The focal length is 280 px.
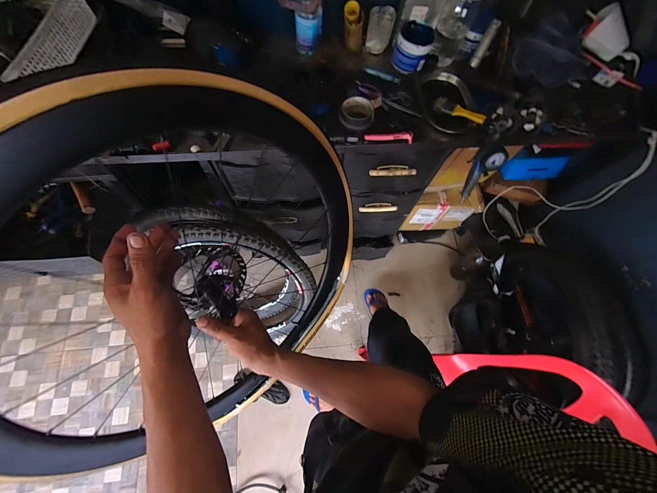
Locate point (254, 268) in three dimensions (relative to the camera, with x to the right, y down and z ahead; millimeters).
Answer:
(-293, 87, 1107)

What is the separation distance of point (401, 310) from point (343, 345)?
33.8cm

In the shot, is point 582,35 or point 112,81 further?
point 582,35

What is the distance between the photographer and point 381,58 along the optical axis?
854mm

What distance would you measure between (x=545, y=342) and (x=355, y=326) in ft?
2.618

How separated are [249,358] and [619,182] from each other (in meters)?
1.104

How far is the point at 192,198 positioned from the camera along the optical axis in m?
1.113

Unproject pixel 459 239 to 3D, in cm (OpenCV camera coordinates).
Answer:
(74.2, -4.1, 157.7)

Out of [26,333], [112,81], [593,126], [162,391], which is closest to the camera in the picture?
[112,81]

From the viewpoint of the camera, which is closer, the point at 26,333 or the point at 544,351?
the point at 544,351

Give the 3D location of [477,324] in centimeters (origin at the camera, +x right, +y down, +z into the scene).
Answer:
(70.7, 36.8, 132.4)

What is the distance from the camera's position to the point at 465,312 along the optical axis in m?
1.336

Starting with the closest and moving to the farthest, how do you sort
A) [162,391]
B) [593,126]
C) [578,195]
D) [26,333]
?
[162,391] → [593,126] → [578,195] → [26,333]

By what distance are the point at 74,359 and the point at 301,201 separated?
1.325m

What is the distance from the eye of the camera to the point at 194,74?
0.313 metres

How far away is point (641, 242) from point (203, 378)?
5.560 ft

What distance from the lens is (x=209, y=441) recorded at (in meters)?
0.326

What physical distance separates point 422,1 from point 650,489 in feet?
3.199

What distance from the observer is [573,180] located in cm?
108.9

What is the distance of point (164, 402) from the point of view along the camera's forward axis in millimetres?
296

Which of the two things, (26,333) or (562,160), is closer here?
(562,160)

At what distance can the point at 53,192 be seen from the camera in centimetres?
84.4

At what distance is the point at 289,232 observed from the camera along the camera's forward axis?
1.248 metres
